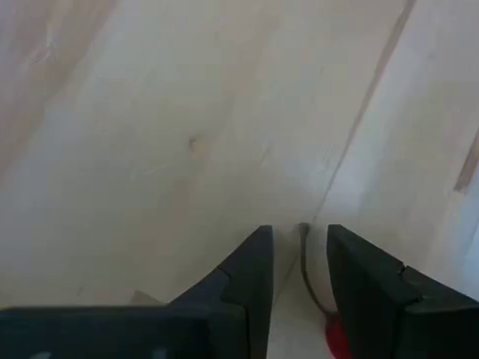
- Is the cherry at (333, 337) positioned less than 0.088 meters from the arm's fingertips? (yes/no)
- yes
